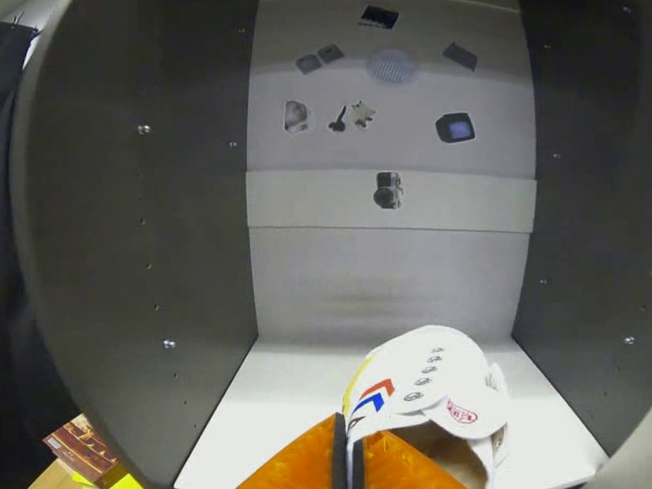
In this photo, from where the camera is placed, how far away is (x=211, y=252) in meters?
0.29

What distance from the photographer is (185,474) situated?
0.605ft

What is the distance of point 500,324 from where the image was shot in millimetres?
390

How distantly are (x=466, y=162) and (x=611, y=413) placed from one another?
1.059 ft

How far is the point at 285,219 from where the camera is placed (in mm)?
383

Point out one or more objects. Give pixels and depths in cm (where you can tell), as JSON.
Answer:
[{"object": "brown box", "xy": [85, 449], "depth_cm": 35.6}, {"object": "white shoe", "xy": [436, 382]}, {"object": "pale back panel", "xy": [388, 271], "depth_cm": 38.6}]

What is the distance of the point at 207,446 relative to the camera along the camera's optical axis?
8.63 inches

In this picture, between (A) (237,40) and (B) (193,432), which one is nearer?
(B) (193,432)

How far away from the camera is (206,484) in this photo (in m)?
0.18

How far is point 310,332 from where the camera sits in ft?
1.35

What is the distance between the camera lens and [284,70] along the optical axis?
0.35 metres

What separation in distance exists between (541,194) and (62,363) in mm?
445

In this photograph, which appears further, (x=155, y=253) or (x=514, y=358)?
(x=514, y=358)

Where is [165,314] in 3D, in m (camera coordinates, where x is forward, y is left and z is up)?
(0.213, 0.109, -0.052)

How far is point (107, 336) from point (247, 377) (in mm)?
202

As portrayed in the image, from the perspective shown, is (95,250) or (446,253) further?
(446,253)

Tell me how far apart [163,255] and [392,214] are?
24.4 cm

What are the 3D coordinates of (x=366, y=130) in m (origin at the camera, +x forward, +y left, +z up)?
(0.361, -0.043, 0.144)
